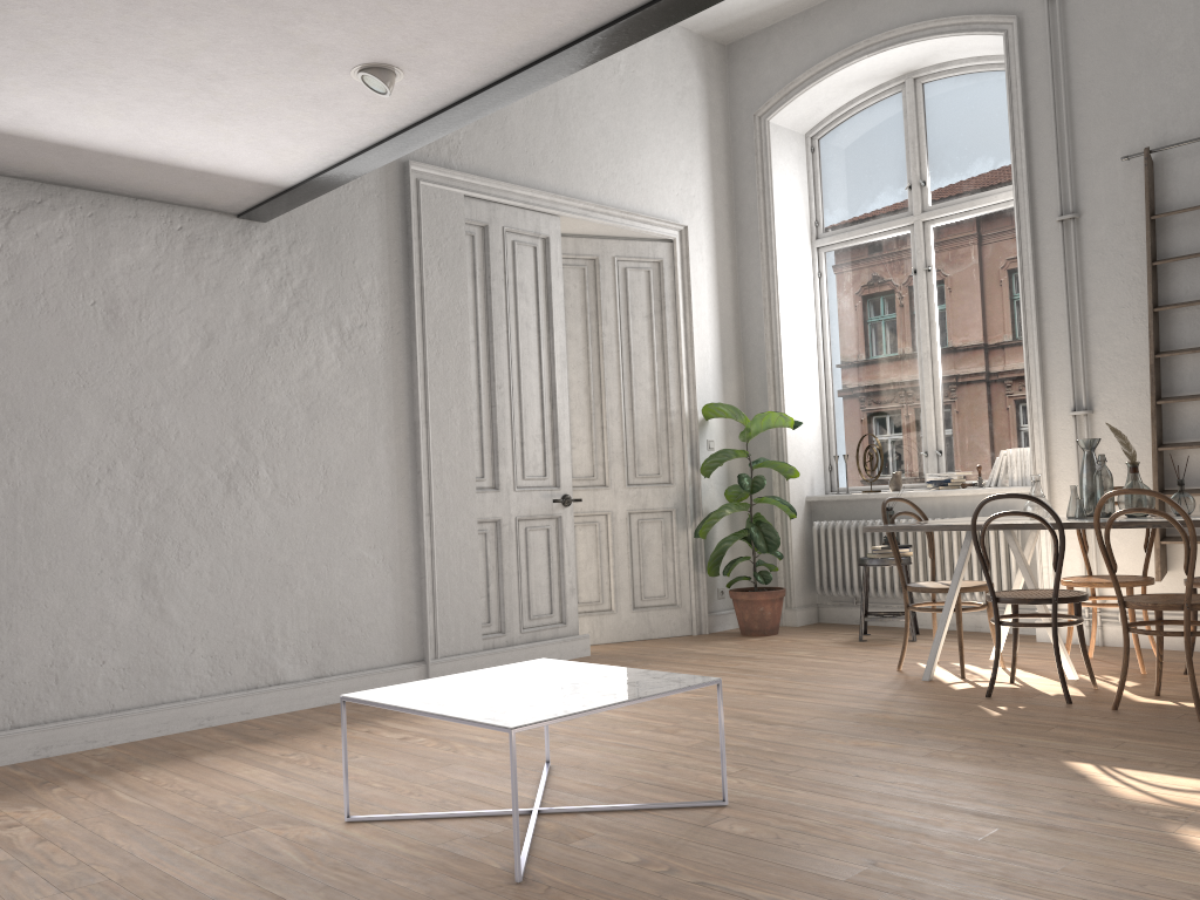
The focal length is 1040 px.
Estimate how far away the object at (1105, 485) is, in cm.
497.8
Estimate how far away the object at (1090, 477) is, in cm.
512.8
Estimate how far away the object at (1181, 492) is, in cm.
472.8
